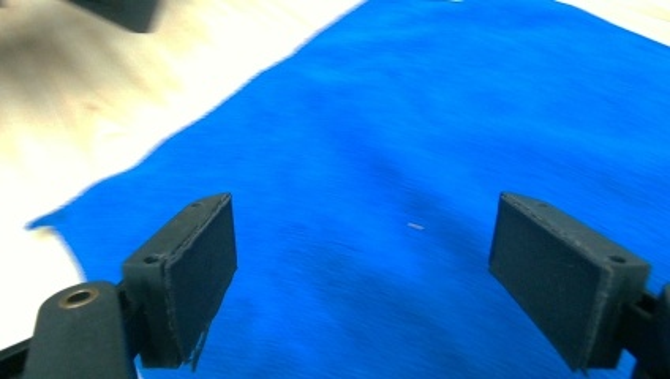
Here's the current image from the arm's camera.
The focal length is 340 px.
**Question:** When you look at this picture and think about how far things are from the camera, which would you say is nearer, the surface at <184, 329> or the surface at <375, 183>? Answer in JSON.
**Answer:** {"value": "surface at <184, 329>"}

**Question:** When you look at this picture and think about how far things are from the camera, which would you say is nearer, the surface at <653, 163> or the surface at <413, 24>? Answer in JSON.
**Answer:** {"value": "surface at <653, 163>"}

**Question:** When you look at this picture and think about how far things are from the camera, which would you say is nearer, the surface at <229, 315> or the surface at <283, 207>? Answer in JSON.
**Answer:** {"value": "surface at <229, 315>"}

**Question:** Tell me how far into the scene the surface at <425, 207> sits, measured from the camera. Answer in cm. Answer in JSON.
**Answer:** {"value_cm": 14.5}

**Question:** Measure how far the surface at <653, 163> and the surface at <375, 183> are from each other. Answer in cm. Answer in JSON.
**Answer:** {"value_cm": 12.3}

